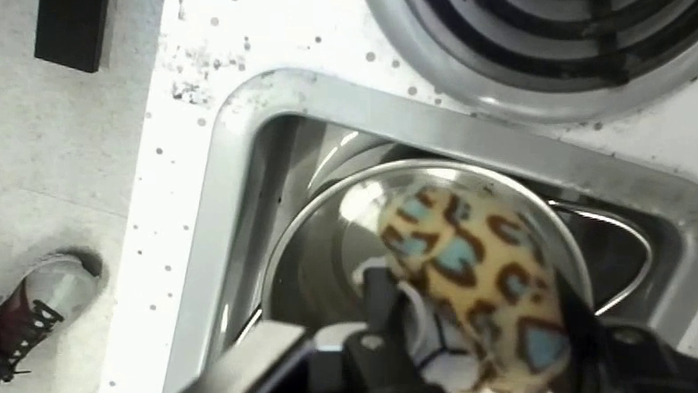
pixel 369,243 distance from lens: 23.9 centimeters.
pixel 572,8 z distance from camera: 20.5 centimeters.
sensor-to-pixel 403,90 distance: 22.2 centimeters.
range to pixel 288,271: 24.1 centimeters.
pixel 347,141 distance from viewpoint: 23.2 centimeters.
